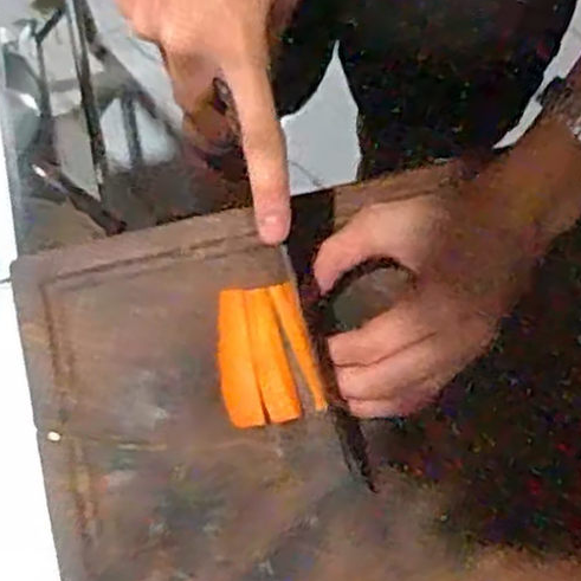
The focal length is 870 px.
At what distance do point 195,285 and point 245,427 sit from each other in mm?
87

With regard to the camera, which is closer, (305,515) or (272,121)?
(272,121)

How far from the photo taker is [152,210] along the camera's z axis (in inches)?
19.86

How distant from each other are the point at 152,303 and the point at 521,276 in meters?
0.205

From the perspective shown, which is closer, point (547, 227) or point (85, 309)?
point (547, 227)

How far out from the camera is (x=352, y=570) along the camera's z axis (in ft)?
1.488

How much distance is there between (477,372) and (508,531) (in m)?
0.087

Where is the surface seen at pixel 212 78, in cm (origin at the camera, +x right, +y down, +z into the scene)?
(-3.6, -9.7, 39.9)

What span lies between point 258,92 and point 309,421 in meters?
0.183

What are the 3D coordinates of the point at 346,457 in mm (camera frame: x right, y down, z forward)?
(30, 89, 462)

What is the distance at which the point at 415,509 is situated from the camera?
458mm

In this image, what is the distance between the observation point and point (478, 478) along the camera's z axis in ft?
1.507

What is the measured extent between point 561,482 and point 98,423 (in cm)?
25.2

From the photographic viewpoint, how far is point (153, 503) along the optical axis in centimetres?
46.5

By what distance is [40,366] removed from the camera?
1.592 feet

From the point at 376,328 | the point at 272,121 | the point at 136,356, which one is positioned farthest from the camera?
the point at 136,356

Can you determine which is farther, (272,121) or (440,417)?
(440,417)

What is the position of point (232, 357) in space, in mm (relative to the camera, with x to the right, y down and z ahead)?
(-32, 38, 481)

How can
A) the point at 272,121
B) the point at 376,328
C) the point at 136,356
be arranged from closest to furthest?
the point at 272,121
the point at 376,328
the point at 136,356

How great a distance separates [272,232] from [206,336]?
0.373ft

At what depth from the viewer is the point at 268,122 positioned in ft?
1.270

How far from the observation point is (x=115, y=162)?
0.505m

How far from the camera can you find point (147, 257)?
50.1cm
